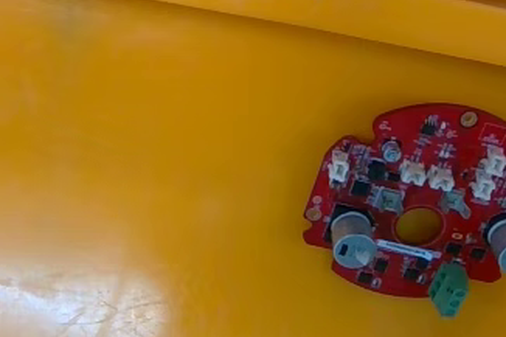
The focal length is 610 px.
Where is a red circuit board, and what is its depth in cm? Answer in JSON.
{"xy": [461, 140], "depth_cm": 22.6}
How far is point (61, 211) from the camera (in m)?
0.243
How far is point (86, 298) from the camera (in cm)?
25.6
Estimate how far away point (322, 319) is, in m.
0.263
